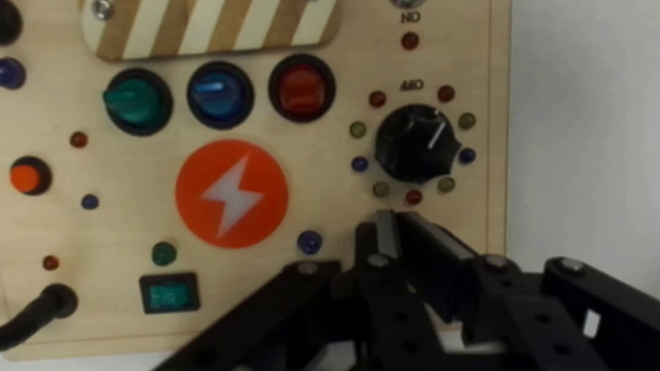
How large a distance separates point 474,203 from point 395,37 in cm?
6.3

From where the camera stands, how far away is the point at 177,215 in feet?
0.549

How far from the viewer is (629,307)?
0.111m

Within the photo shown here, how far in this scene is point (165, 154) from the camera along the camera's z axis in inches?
6.39

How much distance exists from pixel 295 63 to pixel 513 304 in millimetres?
97

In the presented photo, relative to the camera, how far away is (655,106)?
18.6cm

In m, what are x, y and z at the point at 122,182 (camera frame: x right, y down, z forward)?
(-0.075, -0.001, 0.165)

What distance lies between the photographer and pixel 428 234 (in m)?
0.149

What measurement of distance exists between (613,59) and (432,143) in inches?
3.57

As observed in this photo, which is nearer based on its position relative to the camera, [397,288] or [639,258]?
[397,288]

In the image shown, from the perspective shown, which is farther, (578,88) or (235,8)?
(578,88)

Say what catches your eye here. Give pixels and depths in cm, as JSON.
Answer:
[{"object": "lightning-bolt disc", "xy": [231, 194], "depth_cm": 16.4}, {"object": "green knob", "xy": [137, 101], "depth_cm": 15.1}, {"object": "black rotary knob", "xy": [414, 146], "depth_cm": 14.7}, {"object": "red knob", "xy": [302, 89], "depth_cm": 15.4}, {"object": "blue knob", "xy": [219, 94], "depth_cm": 15.3}, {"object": "wooden switch box", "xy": [319, 175], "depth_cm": 16.3}]

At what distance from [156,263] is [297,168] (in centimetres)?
6.3

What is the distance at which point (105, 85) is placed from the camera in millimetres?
158

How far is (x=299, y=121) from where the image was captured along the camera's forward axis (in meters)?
0.157

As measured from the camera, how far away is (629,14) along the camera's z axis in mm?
178

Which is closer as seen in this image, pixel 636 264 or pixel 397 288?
pixel 397 288

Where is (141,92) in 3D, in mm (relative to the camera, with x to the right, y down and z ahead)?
(-62, -31, 152)
